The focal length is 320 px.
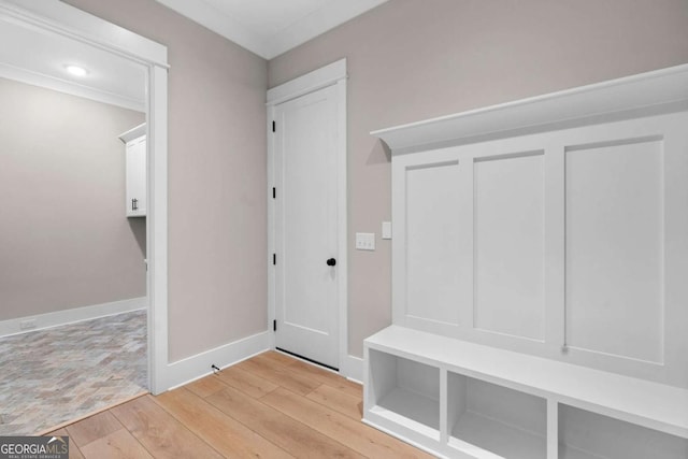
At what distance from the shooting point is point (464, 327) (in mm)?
1836

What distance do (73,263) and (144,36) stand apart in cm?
305

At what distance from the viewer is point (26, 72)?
3.39 meters

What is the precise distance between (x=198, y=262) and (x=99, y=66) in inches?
102

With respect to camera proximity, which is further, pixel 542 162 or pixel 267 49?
pixel 267 49

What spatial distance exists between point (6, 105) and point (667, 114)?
17.5 ft

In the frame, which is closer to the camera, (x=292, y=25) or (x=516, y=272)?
(x=516, y=272)

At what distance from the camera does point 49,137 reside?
3600 mm

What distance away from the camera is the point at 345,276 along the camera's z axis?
7.84 ft

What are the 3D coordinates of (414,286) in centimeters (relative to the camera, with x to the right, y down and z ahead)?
(45, 37, 204)

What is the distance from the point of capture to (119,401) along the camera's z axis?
2084 mm

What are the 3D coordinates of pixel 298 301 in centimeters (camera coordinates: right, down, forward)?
(-39, 62, 274)

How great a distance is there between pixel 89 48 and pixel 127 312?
10.3 ft

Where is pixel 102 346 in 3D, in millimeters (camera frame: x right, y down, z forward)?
(-2349, 1140, 3092)

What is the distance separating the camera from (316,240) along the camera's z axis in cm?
260

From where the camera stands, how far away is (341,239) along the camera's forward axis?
94.5 inches

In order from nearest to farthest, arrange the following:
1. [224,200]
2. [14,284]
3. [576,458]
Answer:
[576,458] < [224,200] < [14,284]

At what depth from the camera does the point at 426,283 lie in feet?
6.54

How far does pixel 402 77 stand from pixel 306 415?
2.23 m

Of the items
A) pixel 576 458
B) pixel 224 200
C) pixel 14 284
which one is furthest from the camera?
pixel 14 284

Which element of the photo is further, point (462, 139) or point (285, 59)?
point (285, 59)

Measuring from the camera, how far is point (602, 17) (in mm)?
1484

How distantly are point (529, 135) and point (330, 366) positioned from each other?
82.3 inches
